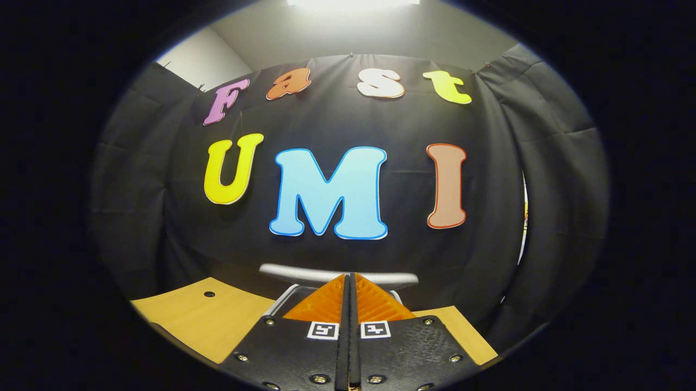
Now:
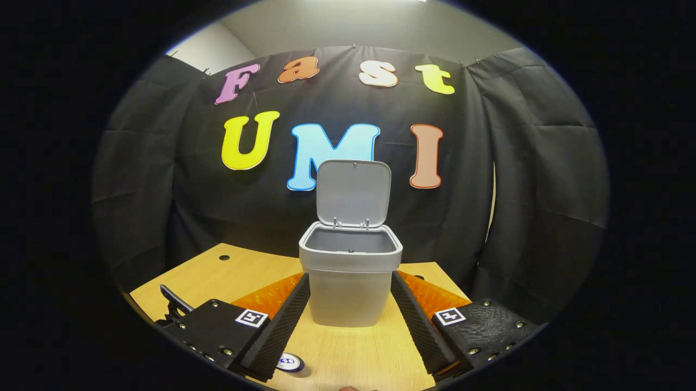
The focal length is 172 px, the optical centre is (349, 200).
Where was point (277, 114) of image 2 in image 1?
[261, 137]
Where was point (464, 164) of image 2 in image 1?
[491, 191]
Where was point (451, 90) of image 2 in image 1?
[468, 99]
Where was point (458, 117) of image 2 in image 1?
[480, 131]
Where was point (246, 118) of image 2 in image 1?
[229, 142]
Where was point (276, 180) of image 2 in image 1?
[259, 219]
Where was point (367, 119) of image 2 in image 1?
[369, 141]
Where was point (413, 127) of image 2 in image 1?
[429, 148]
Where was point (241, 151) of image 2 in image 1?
[223, 182]
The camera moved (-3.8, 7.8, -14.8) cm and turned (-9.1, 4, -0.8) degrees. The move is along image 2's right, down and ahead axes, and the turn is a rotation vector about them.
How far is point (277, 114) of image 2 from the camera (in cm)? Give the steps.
Match in image 1: (261, 137)
Lens distortion: too large to triangulate
Estimated depth: about 59.9 cm
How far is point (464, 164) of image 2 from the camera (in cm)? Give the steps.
Match in image 1: (491, 191)
Lens distortion: too large to triangulate
Estimated depth: about 61.8 cm
